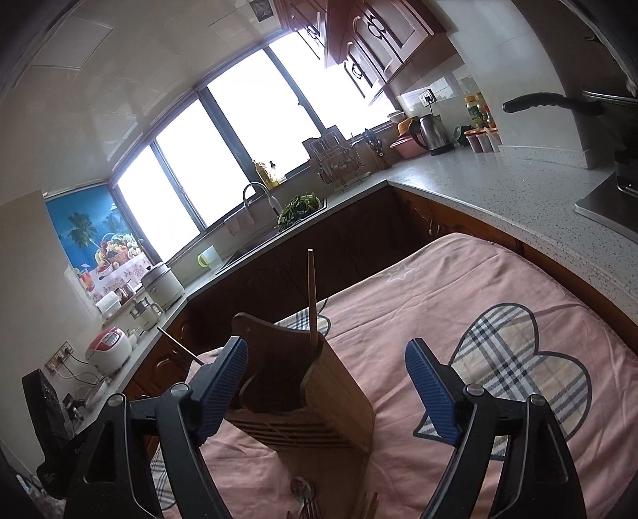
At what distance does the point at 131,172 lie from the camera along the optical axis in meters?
1.753

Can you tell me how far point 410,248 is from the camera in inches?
51.09

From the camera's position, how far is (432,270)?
1.412 ft

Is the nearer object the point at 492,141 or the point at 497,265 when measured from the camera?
the point at 497,265

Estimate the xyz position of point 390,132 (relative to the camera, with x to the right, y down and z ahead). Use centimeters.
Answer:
(46.2, -99.1, 147.4)

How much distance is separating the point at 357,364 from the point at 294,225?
3.616 feet

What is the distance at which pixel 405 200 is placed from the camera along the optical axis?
1029 millimetres

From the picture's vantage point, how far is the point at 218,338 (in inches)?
61.81

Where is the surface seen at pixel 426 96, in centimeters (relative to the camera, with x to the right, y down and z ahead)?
(63.7, -110.7, 114.4)

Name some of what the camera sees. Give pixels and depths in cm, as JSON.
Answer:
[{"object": "kitchen counter", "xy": [499, 180], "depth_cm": 46.7}]

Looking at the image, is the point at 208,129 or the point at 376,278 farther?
the point at 208,129

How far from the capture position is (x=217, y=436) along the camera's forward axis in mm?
334

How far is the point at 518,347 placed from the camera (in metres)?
0.203

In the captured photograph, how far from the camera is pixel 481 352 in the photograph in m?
0.237

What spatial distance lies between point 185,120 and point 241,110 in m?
0.552

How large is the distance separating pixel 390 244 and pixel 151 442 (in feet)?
5.280

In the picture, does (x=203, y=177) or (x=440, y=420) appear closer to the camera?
(x=440, y=420)

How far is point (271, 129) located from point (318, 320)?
1.791 m
